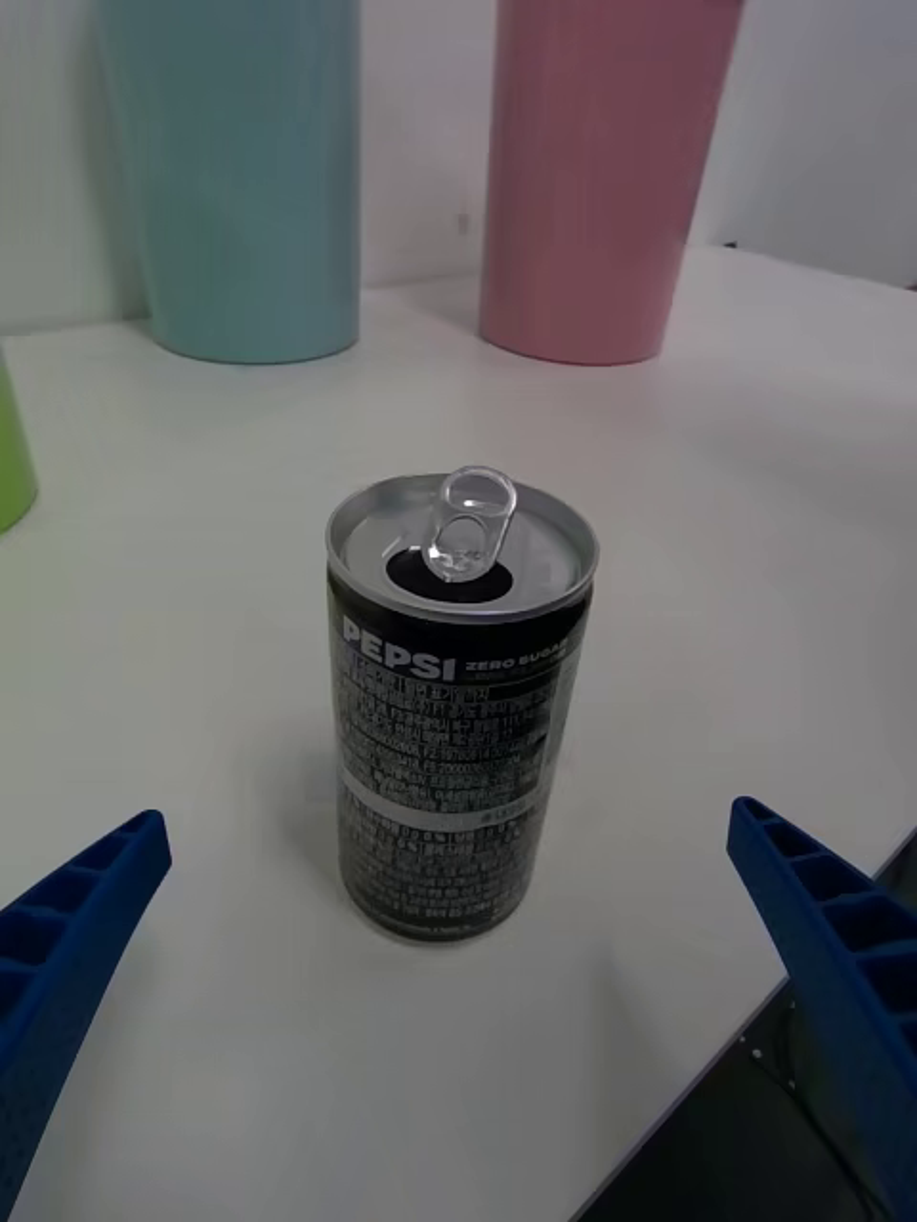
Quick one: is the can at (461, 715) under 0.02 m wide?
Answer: no
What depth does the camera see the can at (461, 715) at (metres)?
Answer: Looks like 0.137 m.
